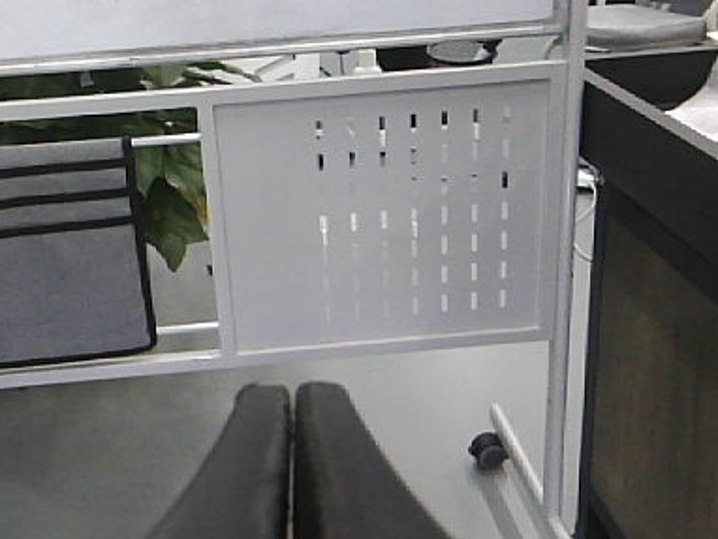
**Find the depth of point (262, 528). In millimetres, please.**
84

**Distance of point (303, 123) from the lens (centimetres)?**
112.5

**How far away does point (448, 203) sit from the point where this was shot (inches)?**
47.1

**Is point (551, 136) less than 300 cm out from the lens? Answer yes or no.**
Yes.

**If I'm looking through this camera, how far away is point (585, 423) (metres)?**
1.378

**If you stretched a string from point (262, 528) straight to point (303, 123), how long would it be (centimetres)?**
106.2

